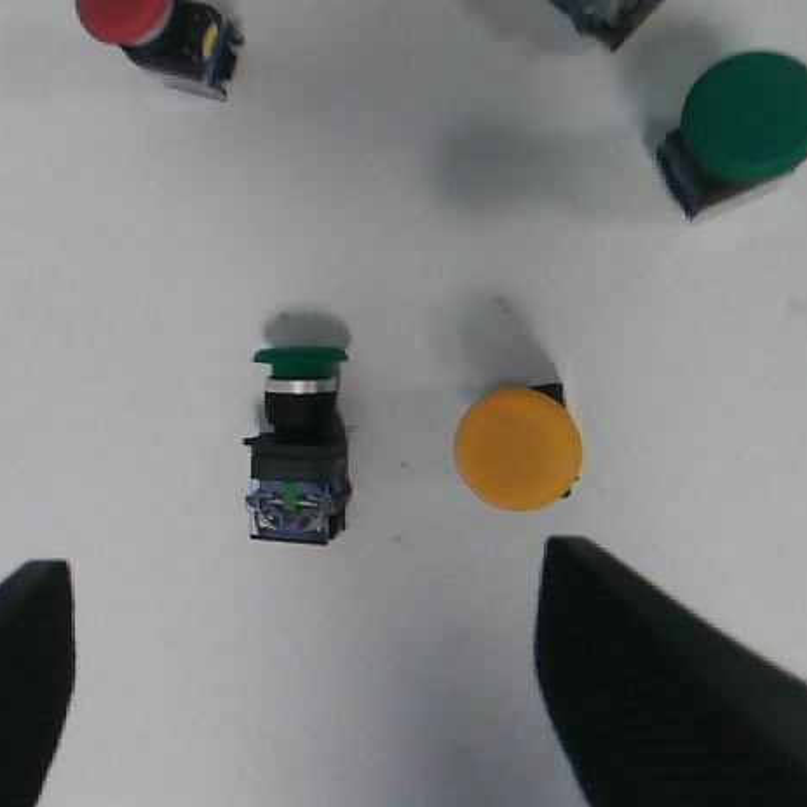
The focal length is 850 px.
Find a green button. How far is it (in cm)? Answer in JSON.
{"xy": [755, 112], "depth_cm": 24.6}
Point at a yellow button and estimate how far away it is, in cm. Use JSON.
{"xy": [518, 445], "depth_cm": 25.9}
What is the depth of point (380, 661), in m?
0.35
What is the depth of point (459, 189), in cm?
34.3
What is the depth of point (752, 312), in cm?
31.1
